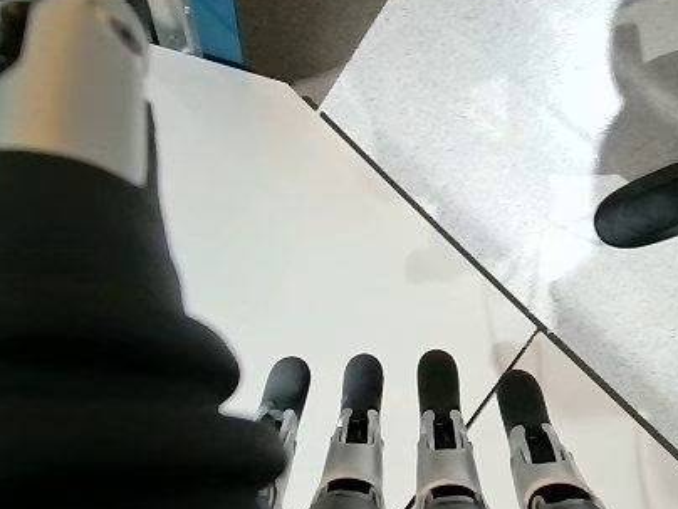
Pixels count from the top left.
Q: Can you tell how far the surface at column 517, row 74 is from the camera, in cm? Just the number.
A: 55.2
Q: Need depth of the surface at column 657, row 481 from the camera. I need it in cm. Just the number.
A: 38.9
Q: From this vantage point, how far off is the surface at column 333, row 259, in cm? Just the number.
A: 35.0
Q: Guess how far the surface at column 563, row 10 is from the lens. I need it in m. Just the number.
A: 0.529
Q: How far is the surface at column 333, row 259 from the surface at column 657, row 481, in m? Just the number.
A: 0.304
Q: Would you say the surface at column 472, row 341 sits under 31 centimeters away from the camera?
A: No
